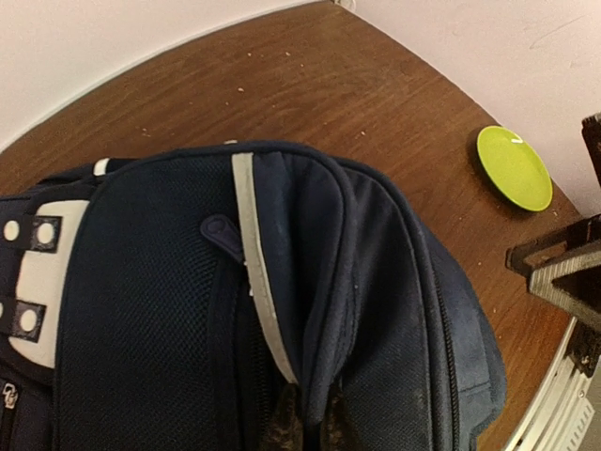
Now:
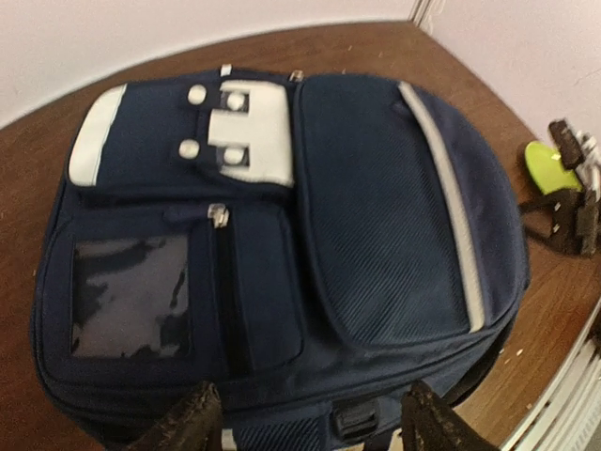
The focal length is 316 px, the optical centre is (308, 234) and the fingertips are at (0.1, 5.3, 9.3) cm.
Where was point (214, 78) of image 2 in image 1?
[31, 204]
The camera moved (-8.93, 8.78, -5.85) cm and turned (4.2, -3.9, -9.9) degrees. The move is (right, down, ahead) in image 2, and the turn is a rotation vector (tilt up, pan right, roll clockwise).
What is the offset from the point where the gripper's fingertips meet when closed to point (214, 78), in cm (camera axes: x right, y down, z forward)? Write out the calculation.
Same point in image 1: (31, 204)
Lens distortion: too large to triangulate
Depth by eye ≈ 25.1 cm
Right of the camera ≈ -8.4 cm
Down from the camera ≈ -14.0 cm
Offset = (right, down, depth) − fingertips = (-8.4, -14.0, 25.1) − (0.1, 5.3, 9.3) = (-8.5, -19.3, 15.8) cm
Between the fingers? no
